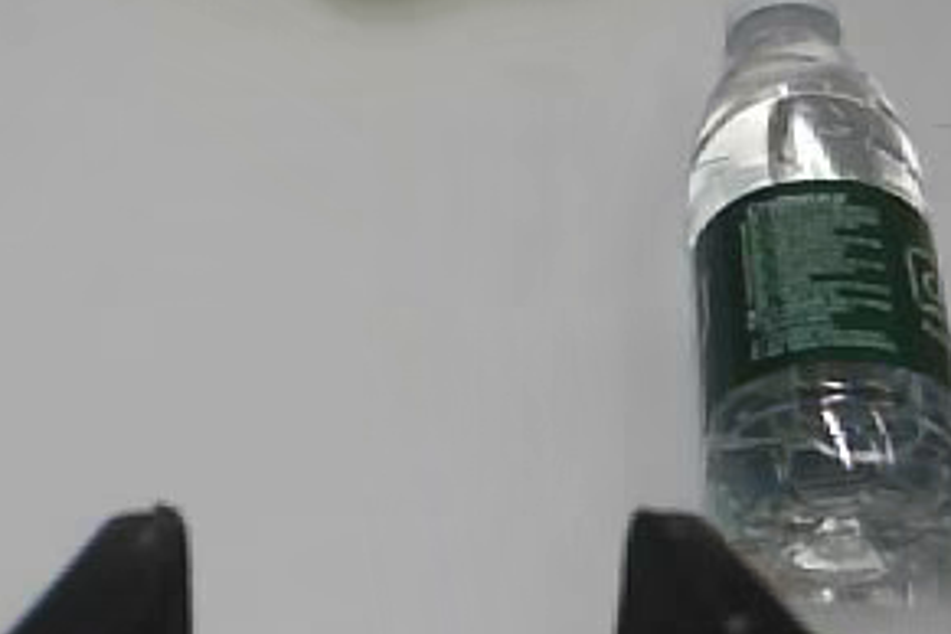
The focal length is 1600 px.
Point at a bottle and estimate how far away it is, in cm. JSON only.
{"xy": [838, 433], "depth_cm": 34.9}
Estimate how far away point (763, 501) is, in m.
0.358
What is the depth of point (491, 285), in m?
0.443
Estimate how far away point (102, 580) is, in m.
0.104
